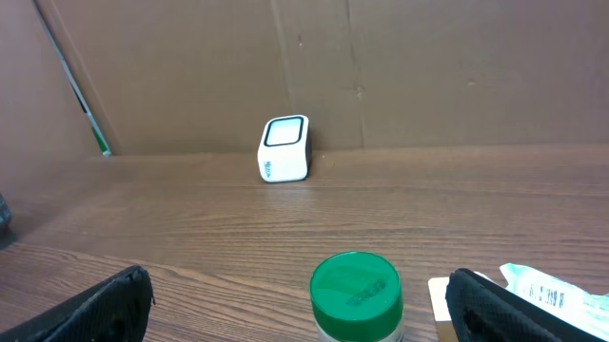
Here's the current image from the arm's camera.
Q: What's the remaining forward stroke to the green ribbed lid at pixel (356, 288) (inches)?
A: The green ribbed lid at pixel (356, 288): 3.6 in.
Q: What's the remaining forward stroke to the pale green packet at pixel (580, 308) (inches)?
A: The pale green packet at pixel (580, 308): 3.1 in.
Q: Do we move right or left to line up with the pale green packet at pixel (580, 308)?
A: Should be right.
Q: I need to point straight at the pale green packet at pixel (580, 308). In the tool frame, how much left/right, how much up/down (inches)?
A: Shift 7.4 in to the right and 3.9 in down.
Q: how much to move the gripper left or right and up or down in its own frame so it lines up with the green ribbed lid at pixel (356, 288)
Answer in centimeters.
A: To line the gripper up with the green ribbed lid at pixel (356, 288) in its own frame, it should move 3.8 cm to the right and 9.5 cm down.
